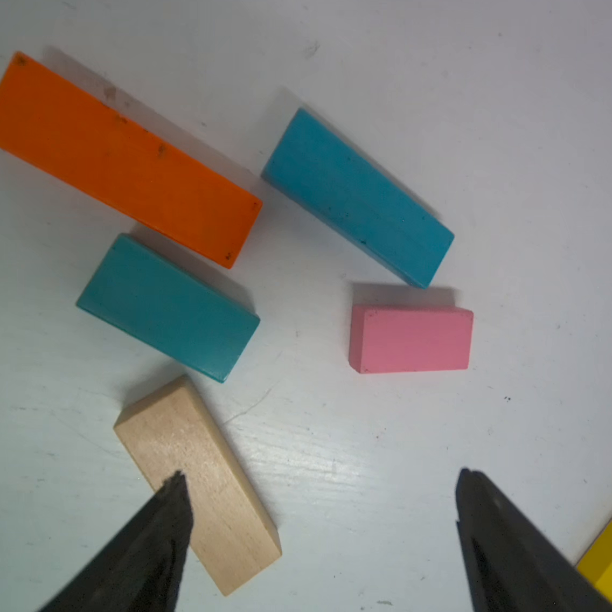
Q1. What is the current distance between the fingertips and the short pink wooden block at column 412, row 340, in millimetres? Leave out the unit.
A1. 89

